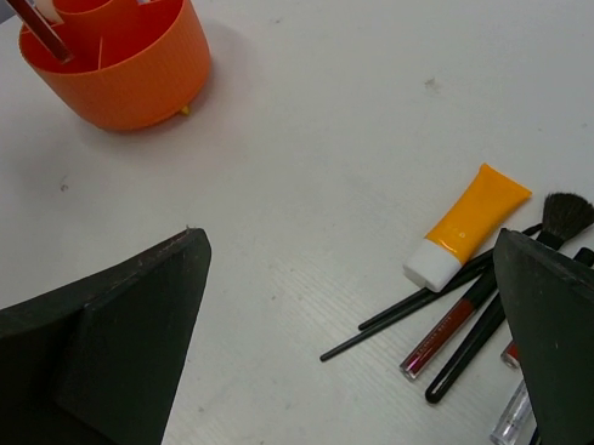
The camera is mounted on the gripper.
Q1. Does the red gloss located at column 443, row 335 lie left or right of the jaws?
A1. Right.

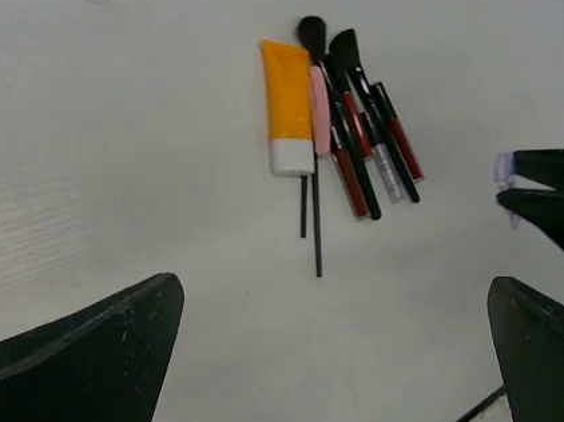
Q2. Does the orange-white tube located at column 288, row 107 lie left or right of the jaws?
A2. Left.

